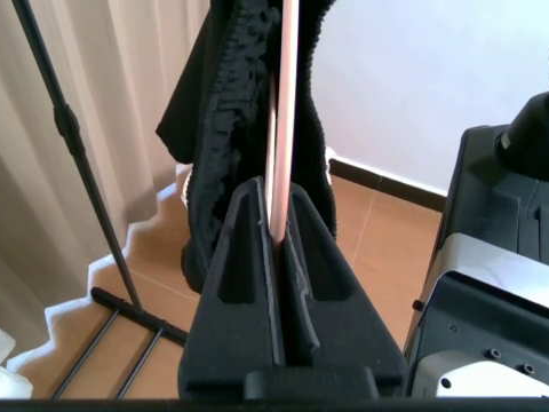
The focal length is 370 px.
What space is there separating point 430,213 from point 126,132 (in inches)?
50.65

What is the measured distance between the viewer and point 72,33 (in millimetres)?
797

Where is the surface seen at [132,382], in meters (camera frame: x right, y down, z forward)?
(-0.451, 0.558, 1.132)

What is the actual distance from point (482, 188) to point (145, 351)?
111.7 centimetres

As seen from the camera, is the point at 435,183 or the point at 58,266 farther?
the point at 435,183

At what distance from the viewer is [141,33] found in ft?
3.229

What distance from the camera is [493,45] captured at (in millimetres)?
1150

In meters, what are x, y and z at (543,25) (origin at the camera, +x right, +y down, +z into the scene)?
(0.728, -0.490, 1.075)

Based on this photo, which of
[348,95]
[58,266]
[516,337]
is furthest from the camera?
[348,95]

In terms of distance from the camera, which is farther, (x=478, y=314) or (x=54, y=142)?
(x=54, y=142)

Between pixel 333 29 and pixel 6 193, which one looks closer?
pixel 6 193

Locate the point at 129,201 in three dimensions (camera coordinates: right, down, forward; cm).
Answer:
(-53.3, -1.6, 132.1)

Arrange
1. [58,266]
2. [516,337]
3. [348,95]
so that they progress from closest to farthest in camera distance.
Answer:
[516,337] < [58,266] < [348,95]

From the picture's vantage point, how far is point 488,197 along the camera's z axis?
42.7 centimetres

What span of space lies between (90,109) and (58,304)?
0.687 meters

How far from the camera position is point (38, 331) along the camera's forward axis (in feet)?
3.577

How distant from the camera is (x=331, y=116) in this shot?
5.118 feet

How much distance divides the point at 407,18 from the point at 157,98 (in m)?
0.828

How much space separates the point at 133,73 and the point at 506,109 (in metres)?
1.174

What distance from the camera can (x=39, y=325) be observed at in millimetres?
1094

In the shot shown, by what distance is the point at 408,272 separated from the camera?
146.0 centimetres

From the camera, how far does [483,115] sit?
1304 mm

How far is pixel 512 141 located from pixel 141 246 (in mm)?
1348
